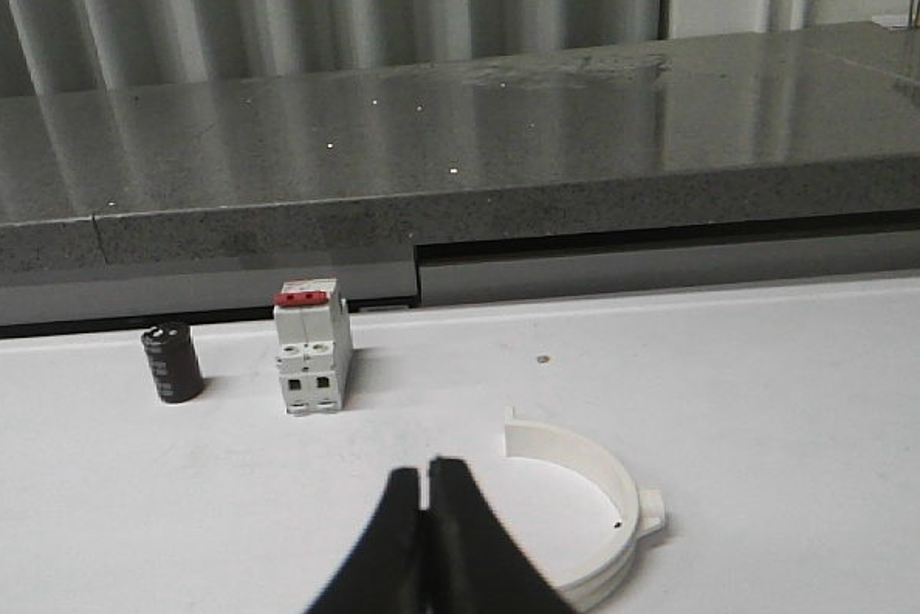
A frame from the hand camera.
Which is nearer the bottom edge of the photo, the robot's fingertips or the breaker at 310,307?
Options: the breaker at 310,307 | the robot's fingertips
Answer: the robot's fingertips
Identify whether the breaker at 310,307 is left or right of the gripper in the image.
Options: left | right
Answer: left
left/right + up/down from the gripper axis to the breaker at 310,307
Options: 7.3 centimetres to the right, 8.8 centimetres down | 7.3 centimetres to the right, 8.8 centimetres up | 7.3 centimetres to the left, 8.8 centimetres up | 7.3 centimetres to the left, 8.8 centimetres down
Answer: 7.3 centimetres to the left, 8.8 centimetres down
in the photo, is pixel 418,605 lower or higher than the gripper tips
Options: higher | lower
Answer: lower
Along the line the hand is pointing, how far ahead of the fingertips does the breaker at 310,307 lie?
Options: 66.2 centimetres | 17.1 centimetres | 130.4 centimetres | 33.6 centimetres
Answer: 33.6 centimetres
